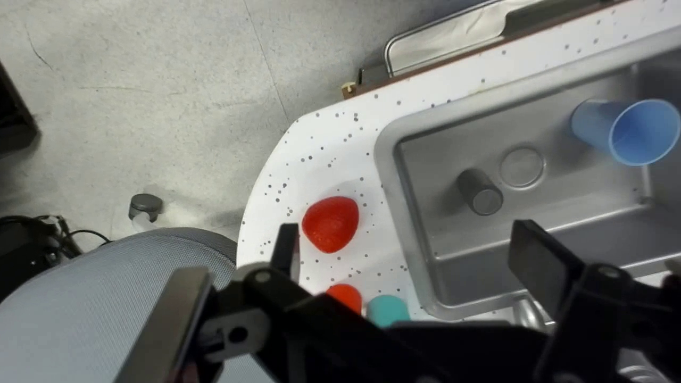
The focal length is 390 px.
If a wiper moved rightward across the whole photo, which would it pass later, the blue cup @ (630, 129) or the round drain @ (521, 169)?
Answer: the blue cup
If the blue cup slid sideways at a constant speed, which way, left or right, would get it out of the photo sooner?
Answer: right
